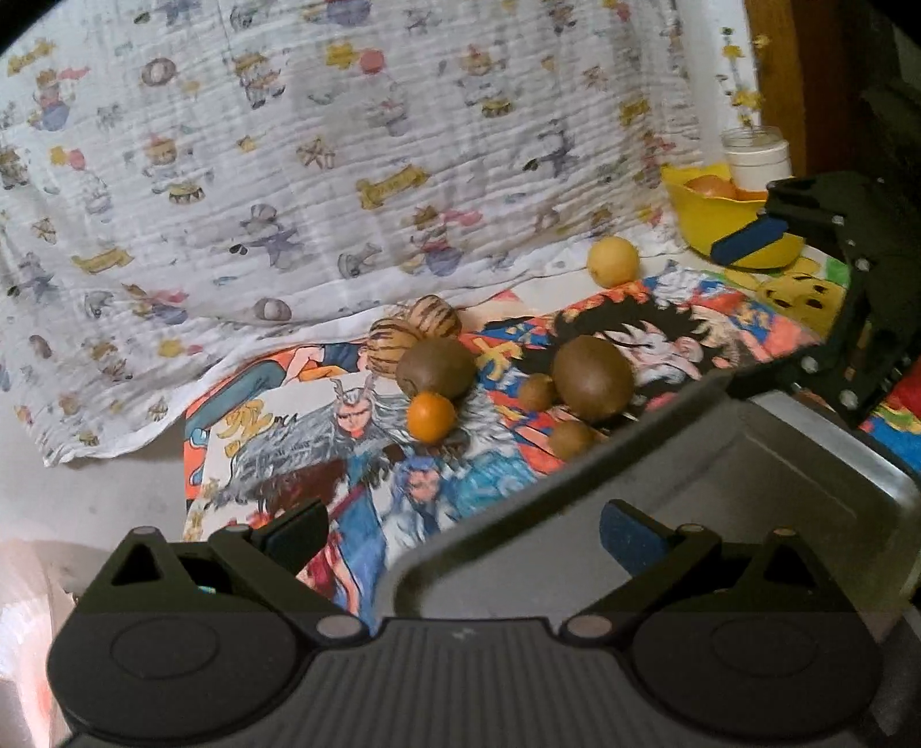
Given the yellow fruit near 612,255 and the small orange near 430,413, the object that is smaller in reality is the small orange.
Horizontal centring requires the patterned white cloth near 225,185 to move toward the right.
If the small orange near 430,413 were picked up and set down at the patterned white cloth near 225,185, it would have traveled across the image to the left.
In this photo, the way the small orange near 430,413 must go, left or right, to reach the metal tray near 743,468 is right.
